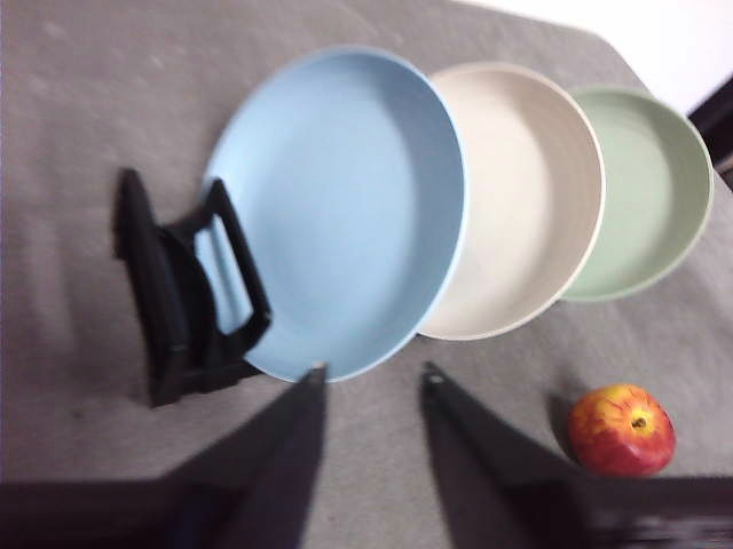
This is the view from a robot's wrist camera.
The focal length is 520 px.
Measured only along the gripper's pointing direction, how far away from the fingertips is the sage-green plate located at (655, 153)?
36.4 centimetres
Measured only along the gripper's pointing direction, how far away from the fingertips is the blue plate located at (339, 162)?
22.9 centimetres
Measured only along the gripper's pointing direction, how far away from the fingertips is the apple?
21.0 centimetres
Measured only along the gripper's pointing direction, how far away from the fingertips is the cream-white plate located at (528, 137)?
27.4 centimetres
How far to the left or right of where the gripper is pointing is the blue plate located at (339, 162)?
2.3 centimetres to the left
Does the cream-white plate located at (528, 137) lie left or right of the jaws?
right
